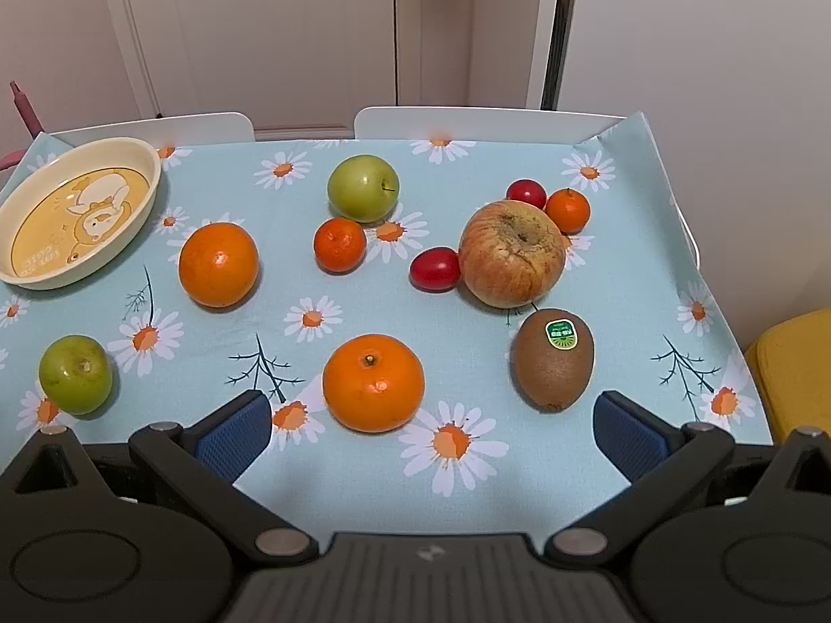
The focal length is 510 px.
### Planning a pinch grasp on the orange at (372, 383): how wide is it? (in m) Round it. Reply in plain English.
To fit around the orange at (372, 383), the fingers should spread 0.06 meters.

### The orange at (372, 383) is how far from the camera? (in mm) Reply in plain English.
The orange at (372, 383) is at a depth of 267 millimeters.

